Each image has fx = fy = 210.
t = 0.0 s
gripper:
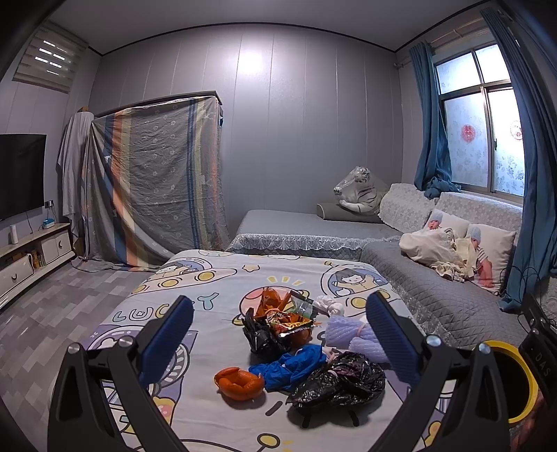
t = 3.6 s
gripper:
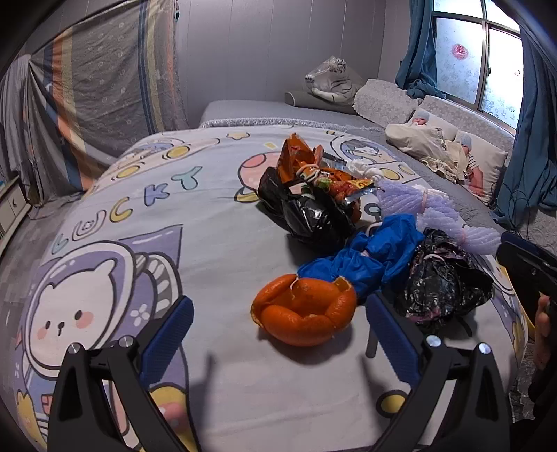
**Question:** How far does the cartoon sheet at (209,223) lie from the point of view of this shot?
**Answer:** 22.3 centimeters.

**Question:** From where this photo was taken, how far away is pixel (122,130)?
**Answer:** 117.4 centimeters.

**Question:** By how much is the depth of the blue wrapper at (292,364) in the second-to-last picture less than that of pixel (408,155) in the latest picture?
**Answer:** 71.5 centimeters.

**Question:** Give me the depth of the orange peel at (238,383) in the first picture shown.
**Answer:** 23.7 centimeters.

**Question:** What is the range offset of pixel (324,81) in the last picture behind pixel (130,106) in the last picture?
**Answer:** 56.5 centimeters.

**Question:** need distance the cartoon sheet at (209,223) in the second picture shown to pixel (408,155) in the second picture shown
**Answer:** 119.1 centimeters.

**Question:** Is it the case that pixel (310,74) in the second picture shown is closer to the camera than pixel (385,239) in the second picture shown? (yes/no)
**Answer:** No.

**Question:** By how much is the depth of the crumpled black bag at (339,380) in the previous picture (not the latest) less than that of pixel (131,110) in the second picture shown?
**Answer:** 88.6 centimeters.

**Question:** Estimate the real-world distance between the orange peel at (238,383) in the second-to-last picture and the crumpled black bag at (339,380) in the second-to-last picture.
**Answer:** 13.4 centimeters.

